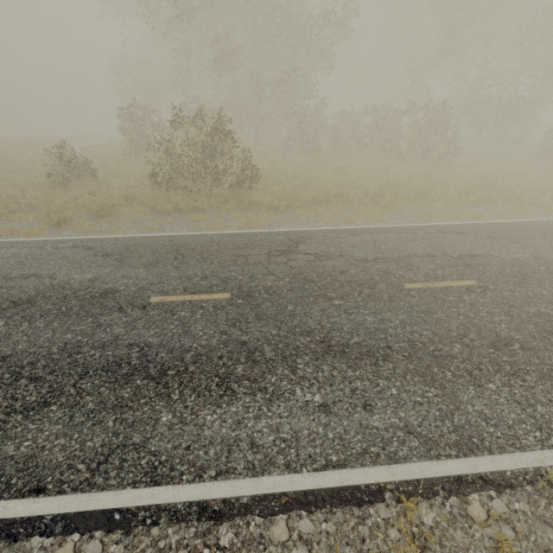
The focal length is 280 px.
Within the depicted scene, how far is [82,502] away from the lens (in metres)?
3.26

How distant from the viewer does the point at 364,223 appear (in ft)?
33.3

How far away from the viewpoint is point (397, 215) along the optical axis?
1081 centimetres

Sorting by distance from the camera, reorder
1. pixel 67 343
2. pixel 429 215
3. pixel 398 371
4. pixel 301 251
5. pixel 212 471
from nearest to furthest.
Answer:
pixel 212 471 → pixel 398 371 → pixel 67 343 → pixel 301 251 → pixel 429 215

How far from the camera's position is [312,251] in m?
7.96

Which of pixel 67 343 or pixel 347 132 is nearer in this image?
pixel 67 343

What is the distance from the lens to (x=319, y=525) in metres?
3.17

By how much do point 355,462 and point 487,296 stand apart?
493 cm

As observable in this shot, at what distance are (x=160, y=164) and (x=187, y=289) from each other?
28.1 ft

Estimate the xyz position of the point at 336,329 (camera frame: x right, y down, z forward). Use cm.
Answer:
(117, 104, 539)

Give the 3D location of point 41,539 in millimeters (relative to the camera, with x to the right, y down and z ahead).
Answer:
(-2617, 2935, 3084)

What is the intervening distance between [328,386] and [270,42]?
2256cm

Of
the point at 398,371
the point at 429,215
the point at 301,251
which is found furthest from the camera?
the point at 429,215

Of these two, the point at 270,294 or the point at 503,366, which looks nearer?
the point at 503,366

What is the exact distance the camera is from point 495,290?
6.36 meters

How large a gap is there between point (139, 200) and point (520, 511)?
1432 cm

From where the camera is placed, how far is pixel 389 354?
4910mm

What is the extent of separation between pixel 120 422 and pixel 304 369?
286cm

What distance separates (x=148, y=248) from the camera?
324 inches

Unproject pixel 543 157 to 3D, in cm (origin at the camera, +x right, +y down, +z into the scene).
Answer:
(1711, -760, 1769)

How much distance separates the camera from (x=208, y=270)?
281 inches

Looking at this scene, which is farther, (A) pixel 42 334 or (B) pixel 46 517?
(A) pixel 42 334
